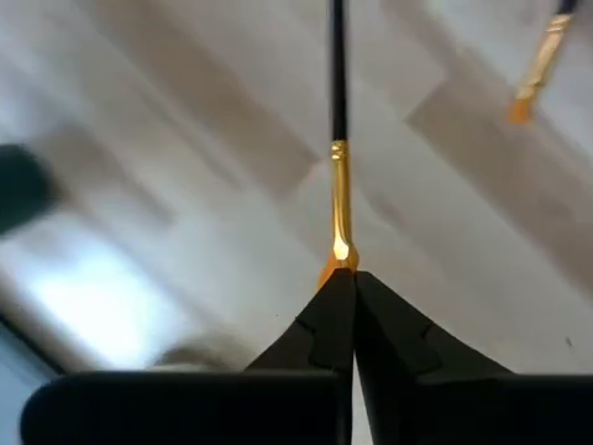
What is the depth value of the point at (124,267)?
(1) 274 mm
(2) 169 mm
(1) 274 mm
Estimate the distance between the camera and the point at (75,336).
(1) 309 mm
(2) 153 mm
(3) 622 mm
(1) 309 mm
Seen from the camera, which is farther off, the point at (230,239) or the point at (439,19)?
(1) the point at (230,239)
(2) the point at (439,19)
(1) the point at (230,239)
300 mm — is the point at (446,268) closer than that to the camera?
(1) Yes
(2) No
(1) Yes
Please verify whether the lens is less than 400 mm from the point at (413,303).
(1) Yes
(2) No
(1) Yes
